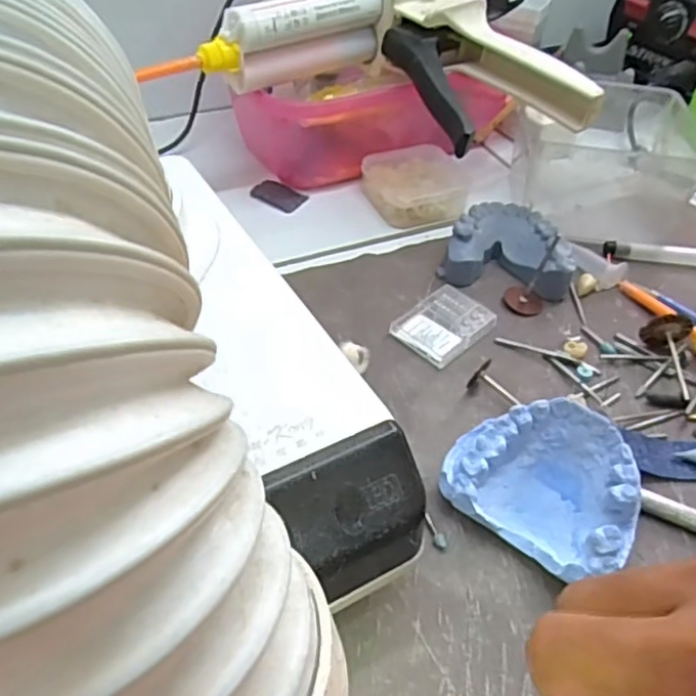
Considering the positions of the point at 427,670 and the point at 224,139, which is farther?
the point at 224,139

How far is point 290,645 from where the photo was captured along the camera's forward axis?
97mm

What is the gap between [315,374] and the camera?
0.719 feet

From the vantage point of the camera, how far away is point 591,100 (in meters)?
0.361

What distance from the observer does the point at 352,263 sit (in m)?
0.366

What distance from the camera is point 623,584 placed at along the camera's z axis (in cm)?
16.3

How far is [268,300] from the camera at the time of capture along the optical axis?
0.244m

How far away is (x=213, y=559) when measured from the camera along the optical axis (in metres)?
0.082

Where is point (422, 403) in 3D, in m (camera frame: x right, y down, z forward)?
(0.033, 0.025, 0.299)

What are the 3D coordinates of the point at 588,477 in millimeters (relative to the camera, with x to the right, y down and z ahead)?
(90, 49, 249)

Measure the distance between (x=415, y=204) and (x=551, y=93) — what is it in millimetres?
98

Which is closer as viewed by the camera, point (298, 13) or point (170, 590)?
point (170, 590)

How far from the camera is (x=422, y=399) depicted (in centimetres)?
30.0

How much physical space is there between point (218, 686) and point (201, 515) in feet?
0.074

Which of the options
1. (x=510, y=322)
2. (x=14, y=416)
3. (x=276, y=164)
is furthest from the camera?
(x=276, y=164)

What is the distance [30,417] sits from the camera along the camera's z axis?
68mm

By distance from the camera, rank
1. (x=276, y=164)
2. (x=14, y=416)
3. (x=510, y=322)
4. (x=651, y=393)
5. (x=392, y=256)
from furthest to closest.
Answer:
(x=276, y=164)
(x=392, y=256)
(x=510, y=322)
(x=651, y=393)
(x=14, y=416)

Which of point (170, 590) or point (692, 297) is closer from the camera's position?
point (170, 590)

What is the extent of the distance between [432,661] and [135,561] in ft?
0.584

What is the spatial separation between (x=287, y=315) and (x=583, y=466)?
126 millimetres

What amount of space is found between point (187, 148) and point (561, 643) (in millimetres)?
382

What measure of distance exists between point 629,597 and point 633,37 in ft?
1.690

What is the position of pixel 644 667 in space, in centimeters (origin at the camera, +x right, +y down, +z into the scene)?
(6.1, 6.6, 13.7)
